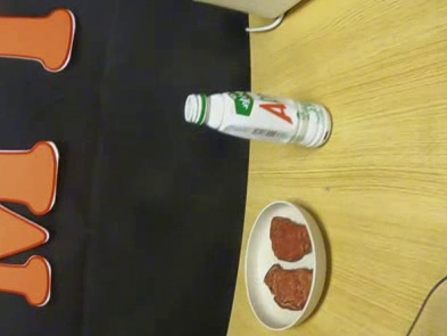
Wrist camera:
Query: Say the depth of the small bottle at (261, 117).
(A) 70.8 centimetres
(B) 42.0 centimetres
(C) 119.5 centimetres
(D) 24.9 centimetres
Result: (B)
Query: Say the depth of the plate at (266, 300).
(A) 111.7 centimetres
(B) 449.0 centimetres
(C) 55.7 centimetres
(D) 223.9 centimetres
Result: (C)
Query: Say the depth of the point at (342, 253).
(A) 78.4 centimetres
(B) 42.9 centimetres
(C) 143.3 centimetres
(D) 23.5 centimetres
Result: (B)
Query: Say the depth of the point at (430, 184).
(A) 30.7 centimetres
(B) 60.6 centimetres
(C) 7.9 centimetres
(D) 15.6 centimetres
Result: (A)
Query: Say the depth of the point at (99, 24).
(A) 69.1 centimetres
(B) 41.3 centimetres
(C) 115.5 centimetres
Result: (A)
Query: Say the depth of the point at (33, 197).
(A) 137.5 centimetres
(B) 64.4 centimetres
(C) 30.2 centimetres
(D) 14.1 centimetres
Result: (B)
